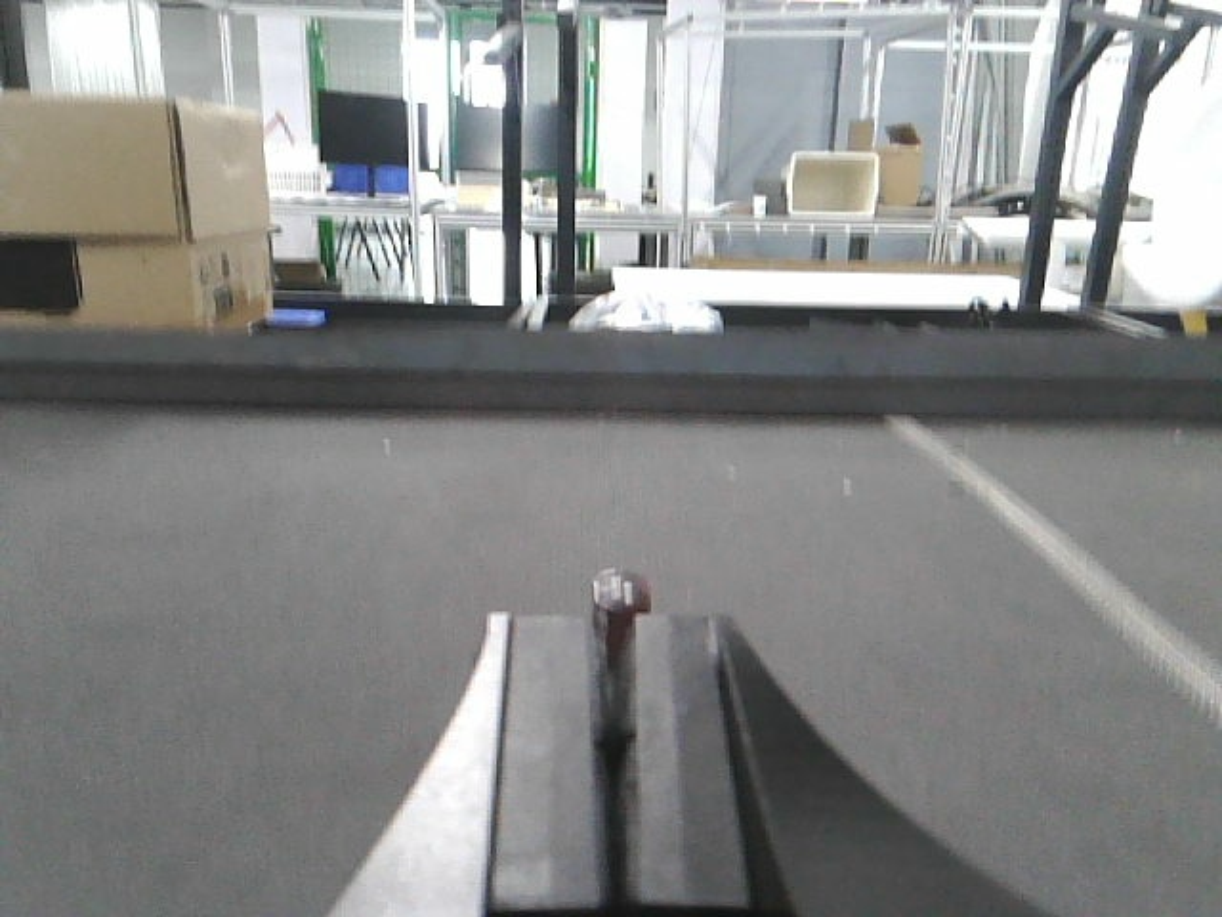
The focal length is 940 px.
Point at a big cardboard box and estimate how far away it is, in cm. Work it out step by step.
Location: (90, 167)
Endpoints: (134, 237), (136, 99)
Span in pixels = sqrt((136 - 134)**2 + (237 - 99)**2) = 138 px
Physical span ~ 12.9 cm
Distance from the camera = focal length * physical span / span in pixels = 940 * 12.9 / 138 = 87.9 cm
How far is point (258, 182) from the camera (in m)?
1.137
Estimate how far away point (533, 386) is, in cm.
94.7
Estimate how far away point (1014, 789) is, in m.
0.401
